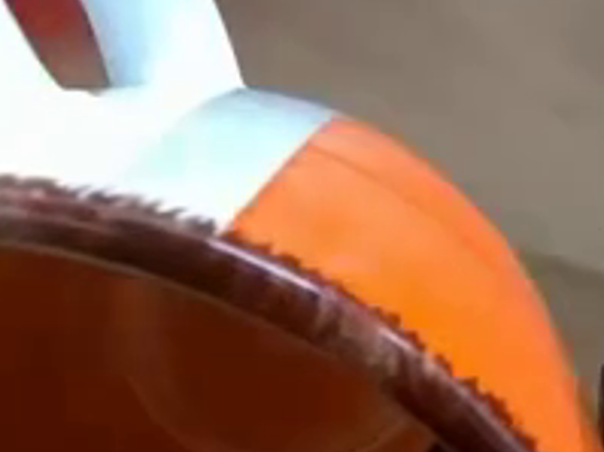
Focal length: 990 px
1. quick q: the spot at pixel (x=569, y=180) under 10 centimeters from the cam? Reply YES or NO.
NO
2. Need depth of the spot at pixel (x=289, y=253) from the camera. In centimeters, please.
Depth: 6.4 centimeters.
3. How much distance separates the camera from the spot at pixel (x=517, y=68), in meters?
Approximately 0.242 meters.
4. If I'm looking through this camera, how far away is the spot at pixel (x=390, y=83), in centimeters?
The camera is 24.9 centimeters from the spot at pixel (x=390, y=83).
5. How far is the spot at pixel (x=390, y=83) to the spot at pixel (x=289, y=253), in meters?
approx 0.190 meters
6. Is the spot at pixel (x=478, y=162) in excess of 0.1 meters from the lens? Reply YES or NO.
YES
